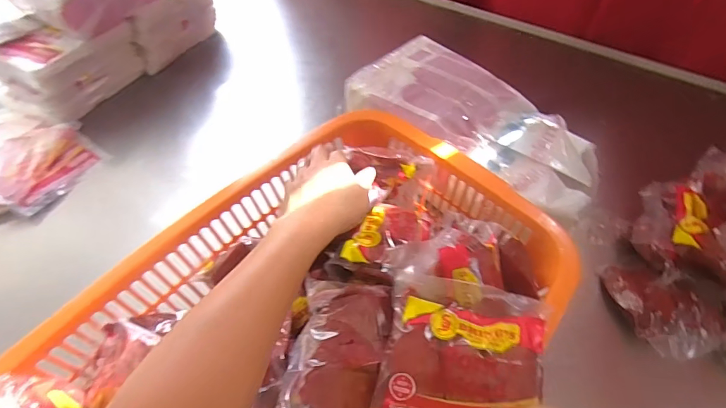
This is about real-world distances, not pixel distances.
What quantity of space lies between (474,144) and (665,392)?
1.429ft

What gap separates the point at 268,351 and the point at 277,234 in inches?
3.83

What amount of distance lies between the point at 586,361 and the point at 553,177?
0.283m

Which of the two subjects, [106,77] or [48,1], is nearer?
[48,1]

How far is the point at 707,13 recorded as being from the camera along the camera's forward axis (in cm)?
69.4

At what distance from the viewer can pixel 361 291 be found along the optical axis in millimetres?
408

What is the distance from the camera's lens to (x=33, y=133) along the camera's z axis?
764 millimetres

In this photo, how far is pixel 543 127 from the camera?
60.5 cm

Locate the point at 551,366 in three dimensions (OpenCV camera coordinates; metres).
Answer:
(0.297, 0.256, 0.614)

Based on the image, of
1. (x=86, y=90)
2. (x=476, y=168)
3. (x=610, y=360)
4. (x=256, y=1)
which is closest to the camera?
(x=476, y=168)

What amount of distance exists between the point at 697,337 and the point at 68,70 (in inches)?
40.98

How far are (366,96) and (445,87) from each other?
0.120m

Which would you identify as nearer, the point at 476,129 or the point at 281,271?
the point at 281,271

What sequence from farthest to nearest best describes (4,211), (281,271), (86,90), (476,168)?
(86,90) → (4,211) → (476,168) → (281,271)

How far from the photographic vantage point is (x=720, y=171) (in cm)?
56.4

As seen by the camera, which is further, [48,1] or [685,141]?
[685,141]

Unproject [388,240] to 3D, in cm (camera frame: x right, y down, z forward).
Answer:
(3.0, 4.1, 45.3)

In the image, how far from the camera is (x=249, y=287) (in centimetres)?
32.3

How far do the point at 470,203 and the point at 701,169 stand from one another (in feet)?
1.290

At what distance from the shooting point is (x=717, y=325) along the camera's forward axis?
0.487 meters

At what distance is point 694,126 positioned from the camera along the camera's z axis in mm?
790

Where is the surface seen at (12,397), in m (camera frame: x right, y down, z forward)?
(-0.277, 0.155, 0.359)

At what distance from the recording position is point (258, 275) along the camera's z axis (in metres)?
0.332
